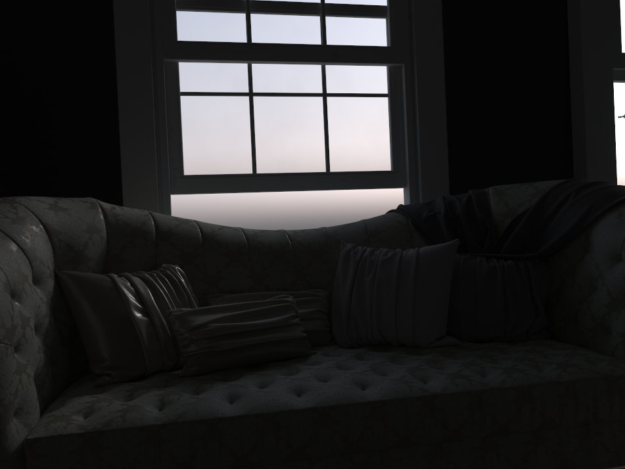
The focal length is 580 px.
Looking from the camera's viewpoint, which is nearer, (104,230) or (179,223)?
(104,230)

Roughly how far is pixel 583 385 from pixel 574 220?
802 millimetres

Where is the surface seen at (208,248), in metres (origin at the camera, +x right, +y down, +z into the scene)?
(-0.47, 0.06, 2.62)

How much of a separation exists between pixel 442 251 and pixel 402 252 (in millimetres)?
173

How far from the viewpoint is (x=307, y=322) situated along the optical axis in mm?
2454

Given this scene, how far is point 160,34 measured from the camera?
3131 millimetres

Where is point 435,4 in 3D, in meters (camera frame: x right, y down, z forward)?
(0.72, -1.35, 3.42)

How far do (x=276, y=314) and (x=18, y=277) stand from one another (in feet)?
3.00

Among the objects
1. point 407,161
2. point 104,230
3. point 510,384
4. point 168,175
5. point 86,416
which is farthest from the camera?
point 407,161

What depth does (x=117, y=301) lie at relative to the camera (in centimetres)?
213

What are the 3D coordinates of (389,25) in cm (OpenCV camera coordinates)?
(45, -122, 341)

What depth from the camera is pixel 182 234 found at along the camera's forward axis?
2.61m

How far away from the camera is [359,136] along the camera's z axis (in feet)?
11.3

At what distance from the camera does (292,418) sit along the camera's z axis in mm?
1708

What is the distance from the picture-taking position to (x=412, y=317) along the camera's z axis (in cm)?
234

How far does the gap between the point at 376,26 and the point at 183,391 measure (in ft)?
7.98

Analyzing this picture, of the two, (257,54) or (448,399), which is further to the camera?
(257,54)

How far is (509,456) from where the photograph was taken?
1.83m

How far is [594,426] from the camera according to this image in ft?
6.25

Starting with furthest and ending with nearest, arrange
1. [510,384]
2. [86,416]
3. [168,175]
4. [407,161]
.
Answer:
[407,161] > [168,175] > [510,384] > [86,416]

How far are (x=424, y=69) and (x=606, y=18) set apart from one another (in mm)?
1312

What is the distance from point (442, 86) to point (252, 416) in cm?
242

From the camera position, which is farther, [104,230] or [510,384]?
[104,230]
